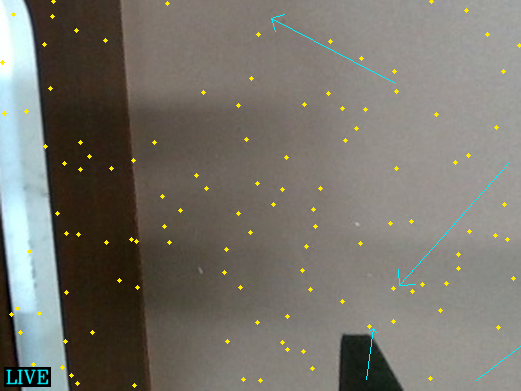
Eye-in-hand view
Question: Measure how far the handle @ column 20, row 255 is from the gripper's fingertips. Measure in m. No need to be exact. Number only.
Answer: 0.05

